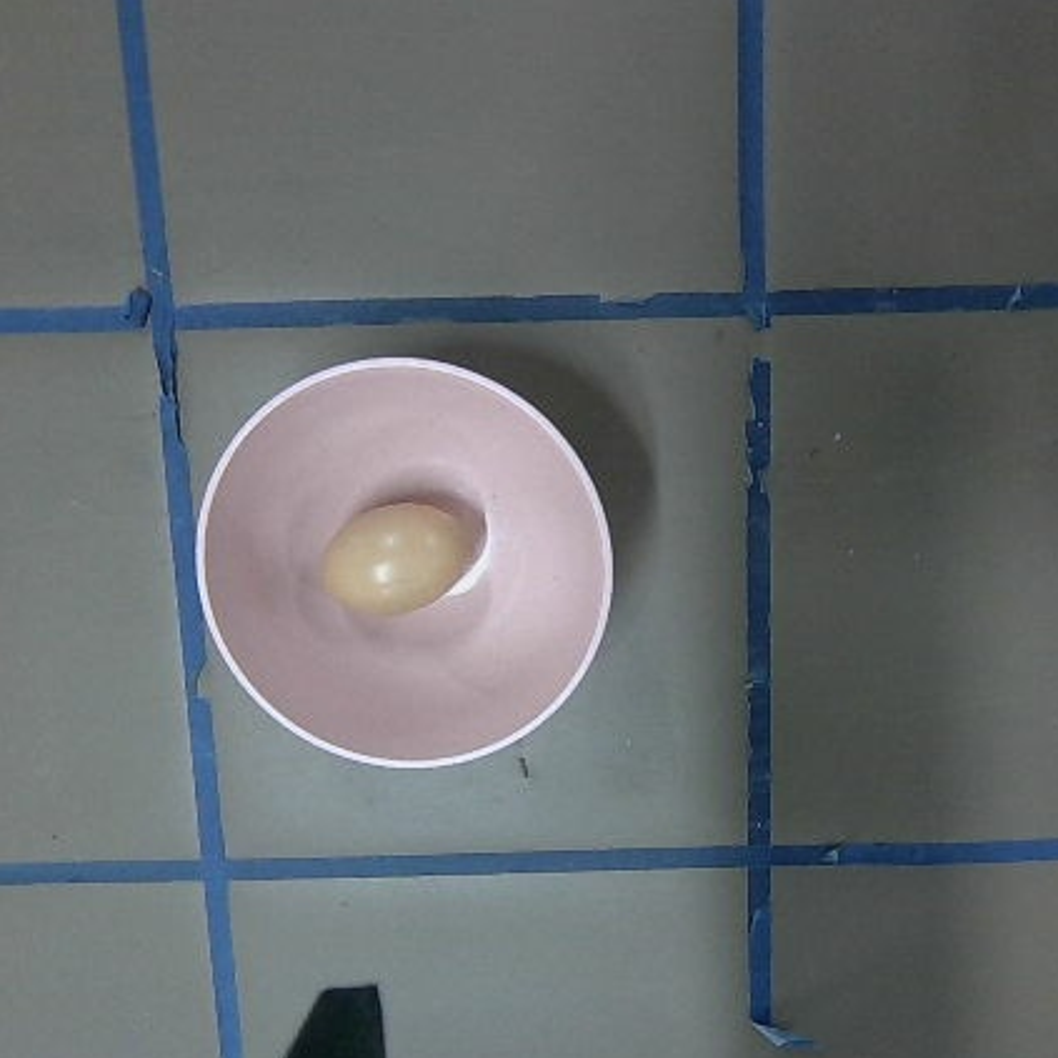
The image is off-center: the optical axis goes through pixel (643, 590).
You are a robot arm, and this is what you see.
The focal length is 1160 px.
Question: Identify the egg and give its position relative to the camera as x, y, z in centimetres, using the axes x right, y down, z forward.
Answer: -9.5, -1.3, 44.6

